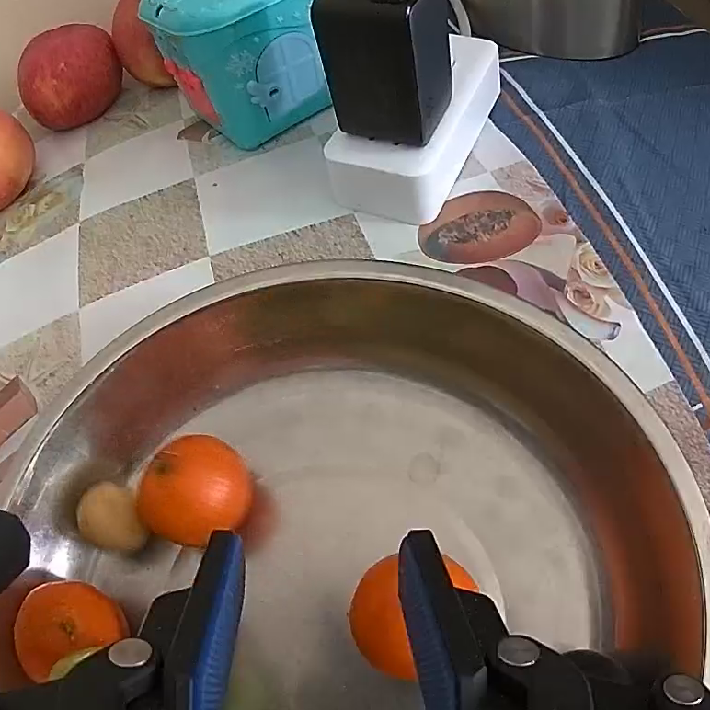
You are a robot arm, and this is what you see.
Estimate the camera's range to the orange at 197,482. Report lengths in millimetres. 171 millimetres
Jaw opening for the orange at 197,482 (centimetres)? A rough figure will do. 3 centimetres
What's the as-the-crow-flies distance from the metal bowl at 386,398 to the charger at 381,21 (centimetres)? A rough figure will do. 13 centimetres
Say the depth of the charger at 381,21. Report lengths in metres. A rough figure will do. 0.16 metres
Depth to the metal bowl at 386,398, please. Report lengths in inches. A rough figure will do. 8 inches
